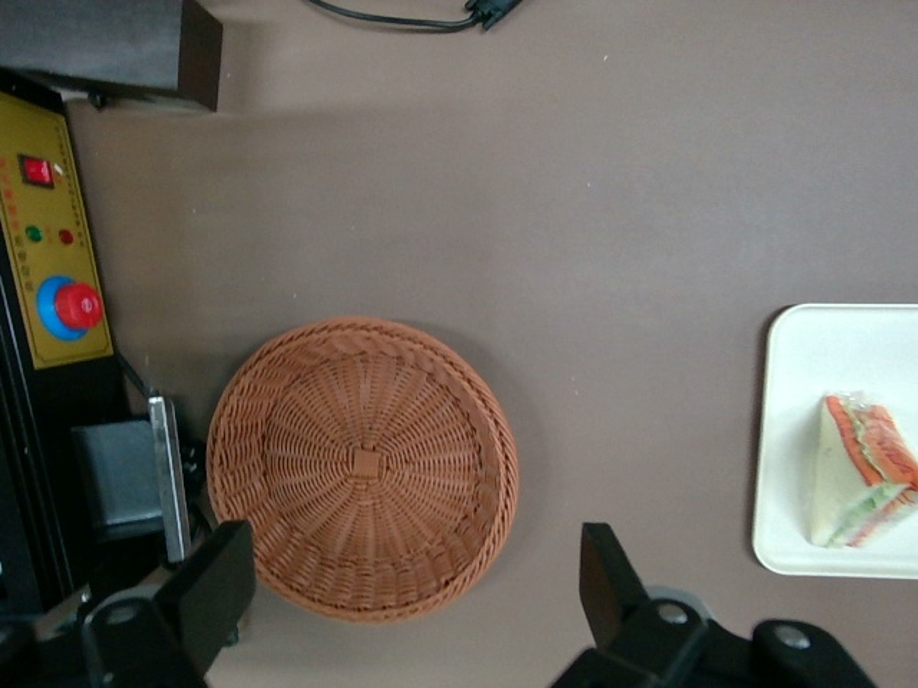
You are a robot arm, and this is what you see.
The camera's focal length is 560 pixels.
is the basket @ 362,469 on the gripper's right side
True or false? False
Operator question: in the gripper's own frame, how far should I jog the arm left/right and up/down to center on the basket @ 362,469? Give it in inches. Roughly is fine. left: 3 / down: 5
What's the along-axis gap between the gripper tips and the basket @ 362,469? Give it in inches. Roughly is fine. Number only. 15
